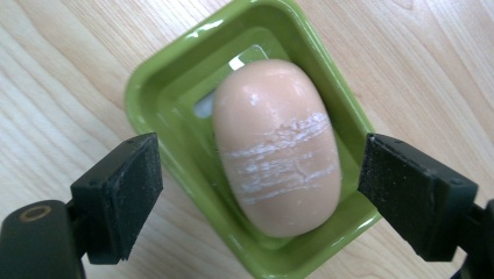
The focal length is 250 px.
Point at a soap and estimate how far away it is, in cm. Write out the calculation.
Position in the image: (276, 147)
Opposite edges: (249, 63), (306, 232)
Size in the image = √((306 − 249)² + (232 − 63)²) = 178 px
Real size ≈ 9.0 cm
Depth = focal length × real size / size in the image = 250 × 9.0 / 178 = 12.6 cm
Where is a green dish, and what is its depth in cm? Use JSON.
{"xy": [176, 87], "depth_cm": 13.1}
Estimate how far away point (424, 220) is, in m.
0.069
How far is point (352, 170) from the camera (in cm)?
15.2
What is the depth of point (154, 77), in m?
0.110
